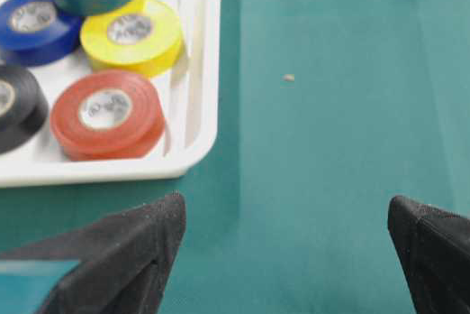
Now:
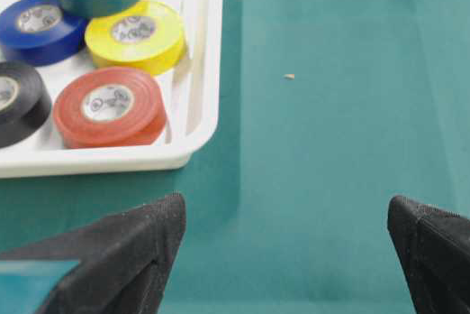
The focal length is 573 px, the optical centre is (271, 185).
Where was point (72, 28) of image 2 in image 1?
[67, 27]
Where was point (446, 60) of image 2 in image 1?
[447, 62]
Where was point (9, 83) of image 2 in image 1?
[5, 87]
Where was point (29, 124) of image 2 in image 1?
[26, 129]
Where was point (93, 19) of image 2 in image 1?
[88, 17]
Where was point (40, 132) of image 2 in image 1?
[38, 138]
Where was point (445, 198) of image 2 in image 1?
[445, 209]
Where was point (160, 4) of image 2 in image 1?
[157, 2]
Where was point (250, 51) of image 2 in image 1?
[249, 51]
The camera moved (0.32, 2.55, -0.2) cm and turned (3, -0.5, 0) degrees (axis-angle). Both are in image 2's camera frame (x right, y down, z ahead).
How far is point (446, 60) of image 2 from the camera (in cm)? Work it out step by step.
In image 1: (447, 62)
Lens distortion: small
With the camera's turn undone = (447, 62) rotated by (-3, 0.5, 0) degrees = (451, 93)
Shift in y = 93 - 60 = 33 px
Pixels from centre = 93 - 185 = -92 px
Depth = (focal length * move down - pixels from centre * move ahead) / shift = (573 * 2.55 - (-92) * (-0.2)) / 33 = (1461.15 - 18.4) / 33 = 1442.75 / 33 = 43.7 cm
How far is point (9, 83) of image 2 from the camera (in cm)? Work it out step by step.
In image 1: (5, 87)
Lens distortion: small
With the camera's turn undone = (5, 87) rotated by (-3, 0.5, 0) degrees = (13, 118)
Shift in y = 118 - 83 = 35 px
Pixels from centre = 118 - 185 = -67 px
Depth = (focal length * move down - pixels from centre * move ahead) / shift = (573 * 2.55 - (-67) * (-0.2)) / 35 = (1461.15 - 13.4) / 35 = 1447.75 / 35 = 41.4 cm
